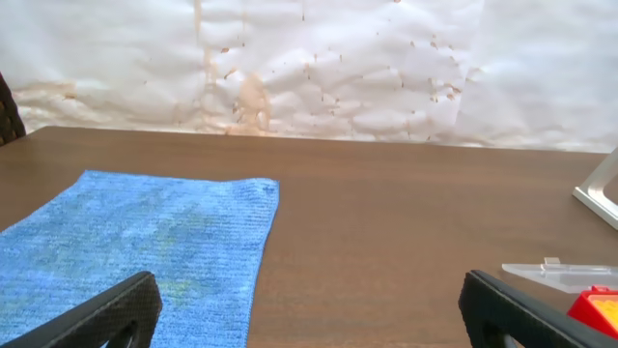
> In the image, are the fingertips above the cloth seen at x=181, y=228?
no
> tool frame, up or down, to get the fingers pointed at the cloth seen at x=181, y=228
down
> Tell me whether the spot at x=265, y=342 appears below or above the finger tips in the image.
below
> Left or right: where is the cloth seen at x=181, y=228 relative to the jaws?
left
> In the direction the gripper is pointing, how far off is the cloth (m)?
0.23
